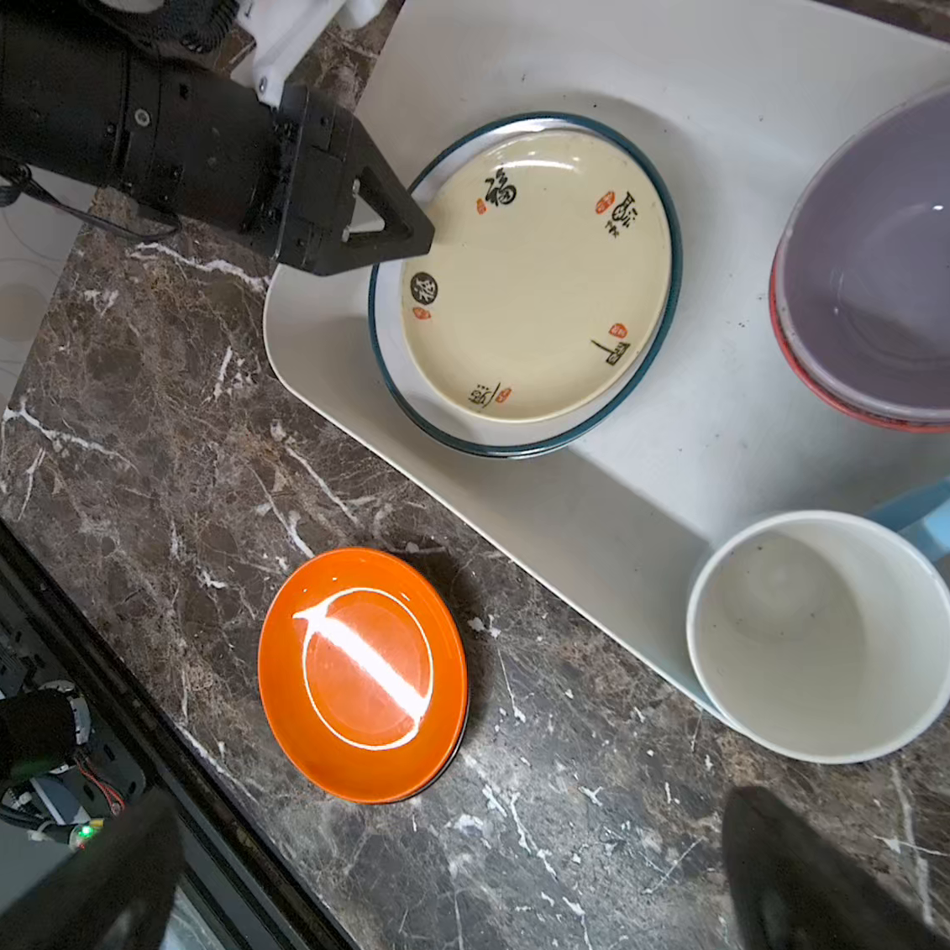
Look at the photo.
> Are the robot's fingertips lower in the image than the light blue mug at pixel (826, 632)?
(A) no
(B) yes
(B) yes
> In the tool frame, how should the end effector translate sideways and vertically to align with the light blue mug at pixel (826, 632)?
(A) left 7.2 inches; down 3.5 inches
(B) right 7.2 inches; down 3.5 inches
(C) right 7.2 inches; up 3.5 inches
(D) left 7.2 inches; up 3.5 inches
(B) right 7.2 inches; down 3.5 inches
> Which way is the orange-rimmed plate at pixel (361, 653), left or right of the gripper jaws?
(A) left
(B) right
(A) left
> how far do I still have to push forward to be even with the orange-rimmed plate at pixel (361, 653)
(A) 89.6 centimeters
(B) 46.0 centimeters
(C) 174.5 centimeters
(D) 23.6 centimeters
(D) 23.6 centimeters
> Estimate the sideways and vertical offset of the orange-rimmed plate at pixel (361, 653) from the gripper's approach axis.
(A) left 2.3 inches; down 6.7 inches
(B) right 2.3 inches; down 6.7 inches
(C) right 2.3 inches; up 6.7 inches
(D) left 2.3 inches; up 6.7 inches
(A) left 2.3 inches; down 6.7 inches
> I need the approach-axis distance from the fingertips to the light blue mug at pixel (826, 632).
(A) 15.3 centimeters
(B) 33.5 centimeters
(A) 15.3 centimeters
